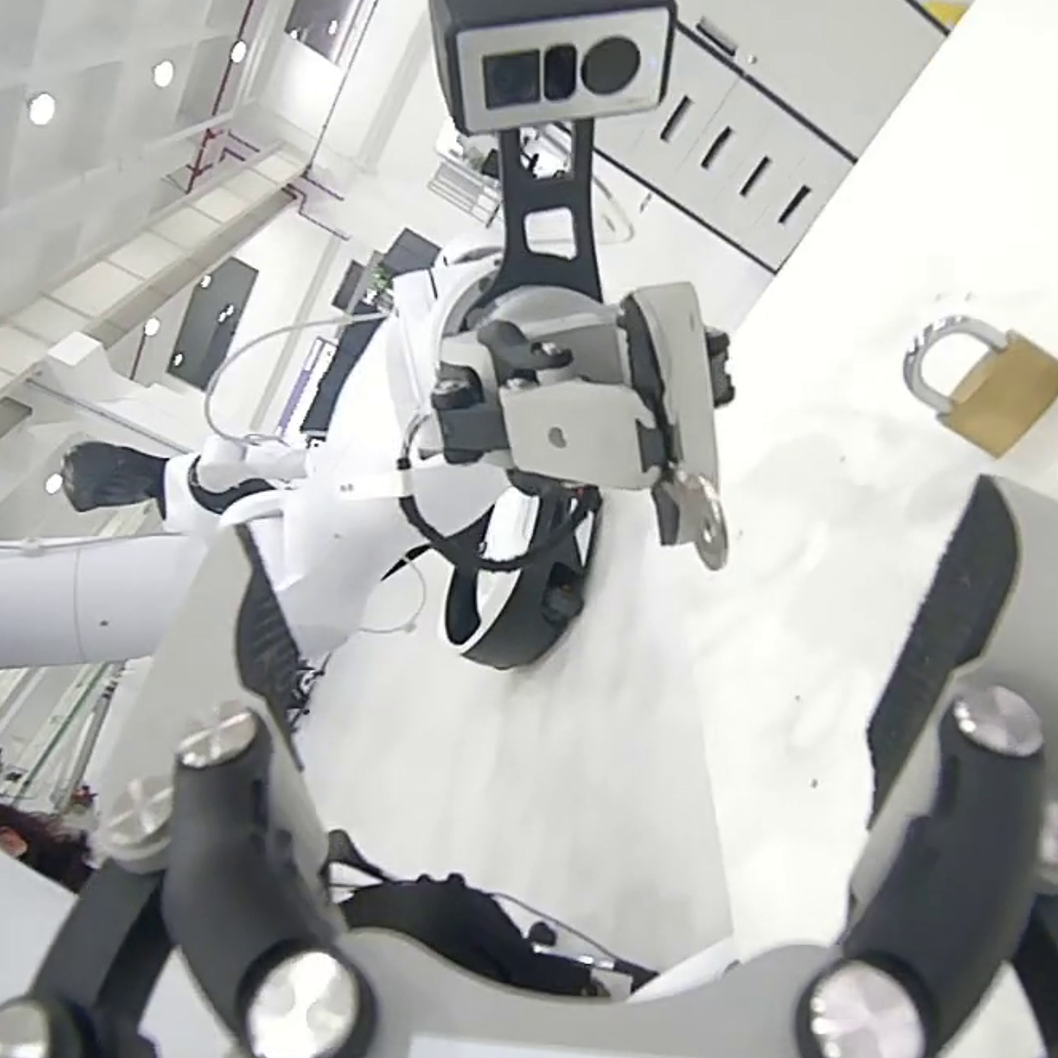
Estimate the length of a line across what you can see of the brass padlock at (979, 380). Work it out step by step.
Actual span ≈ 4.3 cm
Edges: (948, 429), (1012, 332)
Span in pixels = sqrt((1012 - 948)^2 + (429 - 332)^2) = 116 px
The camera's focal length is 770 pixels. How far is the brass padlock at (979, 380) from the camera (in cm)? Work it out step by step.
Distance = focal length * actual span / span in pixels = 770 * 4.3 / 116 = 28.5 cm
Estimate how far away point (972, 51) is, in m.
0.457
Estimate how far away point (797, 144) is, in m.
2.159
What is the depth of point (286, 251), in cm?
584.8
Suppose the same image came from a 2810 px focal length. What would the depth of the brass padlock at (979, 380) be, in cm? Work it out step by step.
Distance = focal length * actual span / span in pixels = 2810 * 4.3 / 116 = 104.2 cm
